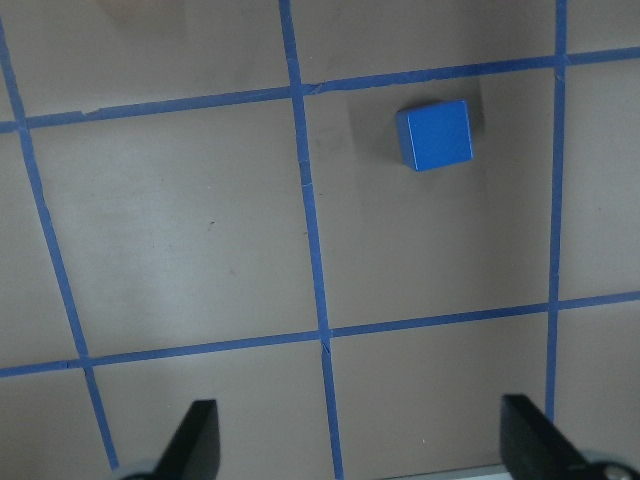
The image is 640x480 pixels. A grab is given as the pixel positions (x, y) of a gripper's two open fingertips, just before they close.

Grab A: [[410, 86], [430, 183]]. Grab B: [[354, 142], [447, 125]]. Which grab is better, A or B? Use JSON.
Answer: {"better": "A", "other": "finger_hits_object"}

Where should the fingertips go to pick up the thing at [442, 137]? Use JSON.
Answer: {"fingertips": [[379, 135], [479, 130]]}

